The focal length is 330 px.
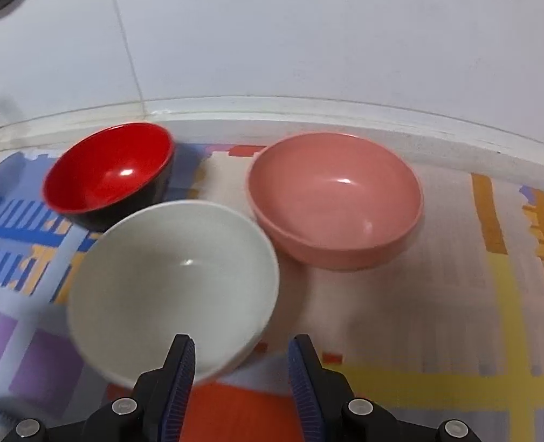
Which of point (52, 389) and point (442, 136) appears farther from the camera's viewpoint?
point (442, 136)

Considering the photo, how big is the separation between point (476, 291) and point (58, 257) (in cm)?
35.8

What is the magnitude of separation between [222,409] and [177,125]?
276 millimetres

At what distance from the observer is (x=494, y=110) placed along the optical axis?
0.266m

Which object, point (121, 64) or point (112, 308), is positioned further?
point (121, 64)

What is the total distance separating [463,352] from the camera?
18.9cm

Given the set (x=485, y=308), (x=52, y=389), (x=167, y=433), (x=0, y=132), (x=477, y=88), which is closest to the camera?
(x=167, y=433)

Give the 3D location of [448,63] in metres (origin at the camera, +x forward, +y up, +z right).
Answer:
(0.249, 0.146, 0.163)

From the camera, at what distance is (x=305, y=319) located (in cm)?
21.4

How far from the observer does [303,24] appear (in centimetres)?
25.2

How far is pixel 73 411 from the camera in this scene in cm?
16.5

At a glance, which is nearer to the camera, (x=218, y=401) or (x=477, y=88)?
(x=218, y=401)

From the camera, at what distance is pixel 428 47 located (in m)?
0.243

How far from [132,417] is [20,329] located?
229 mm

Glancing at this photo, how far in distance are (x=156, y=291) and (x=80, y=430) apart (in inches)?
6.79

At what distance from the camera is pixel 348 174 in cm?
27.2

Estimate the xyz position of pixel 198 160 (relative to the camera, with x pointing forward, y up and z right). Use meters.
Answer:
(0.326, 0.061, -0.073)

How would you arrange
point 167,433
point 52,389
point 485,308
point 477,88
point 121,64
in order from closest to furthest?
point 167,433 < point 52,389 < point 485,308 < point 477,88 < point 121,64

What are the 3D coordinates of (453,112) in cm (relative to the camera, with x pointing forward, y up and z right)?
(28.2, 11.0, 18.0)

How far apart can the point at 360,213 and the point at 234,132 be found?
152mm

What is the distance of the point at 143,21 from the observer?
0.260m

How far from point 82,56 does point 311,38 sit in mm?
240

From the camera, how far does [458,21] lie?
21.7cm
